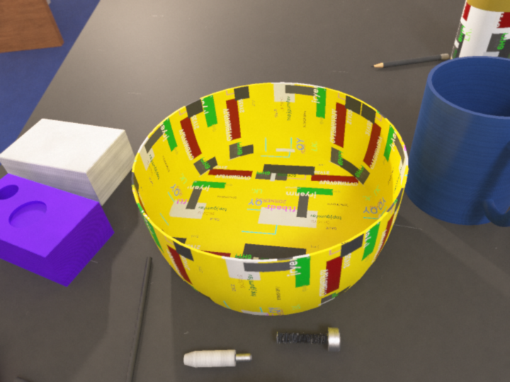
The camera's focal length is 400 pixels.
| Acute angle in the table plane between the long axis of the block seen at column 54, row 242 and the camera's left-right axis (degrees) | 25 degrees |
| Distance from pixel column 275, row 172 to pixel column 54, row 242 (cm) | 20 cm |
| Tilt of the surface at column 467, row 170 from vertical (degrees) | 0 degrees |
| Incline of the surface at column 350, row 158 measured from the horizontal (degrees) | 78 degrees |
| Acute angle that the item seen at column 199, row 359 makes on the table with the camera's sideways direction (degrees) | 1 degree |
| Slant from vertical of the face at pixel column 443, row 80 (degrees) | 0 degrees |
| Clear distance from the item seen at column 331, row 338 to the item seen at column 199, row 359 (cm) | 2 cm |
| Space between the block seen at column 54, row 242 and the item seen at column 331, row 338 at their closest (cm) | 18 cm |
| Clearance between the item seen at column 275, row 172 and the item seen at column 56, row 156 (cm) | 7 cm |
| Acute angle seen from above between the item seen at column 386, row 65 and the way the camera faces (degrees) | 88 degrees |
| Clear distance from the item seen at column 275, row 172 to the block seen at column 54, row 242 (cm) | 4 cm |
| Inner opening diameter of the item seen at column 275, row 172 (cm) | 20 cm |
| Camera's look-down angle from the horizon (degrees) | 44 degrees |
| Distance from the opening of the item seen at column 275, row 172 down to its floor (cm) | 7 cm |
